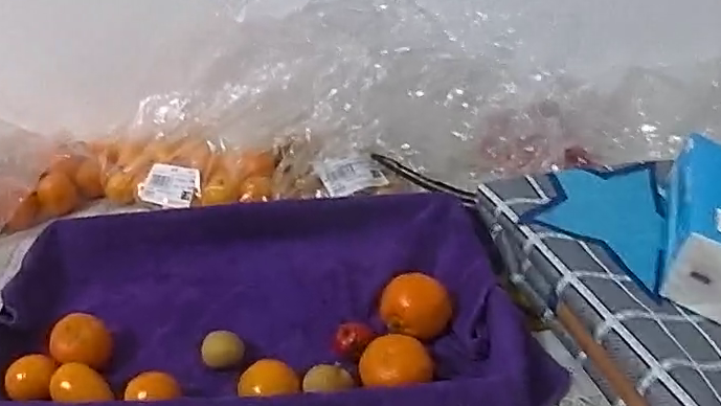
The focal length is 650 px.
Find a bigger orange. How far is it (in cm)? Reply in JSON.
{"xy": [392, 361], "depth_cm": 34.9}
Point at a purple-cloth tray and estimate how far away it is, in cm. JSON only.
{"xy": [276, 275], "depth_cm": 46.4}
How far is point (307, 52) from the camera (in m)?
0.566
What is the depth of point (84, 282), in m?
0.452
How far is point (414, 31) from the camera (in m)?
0.560
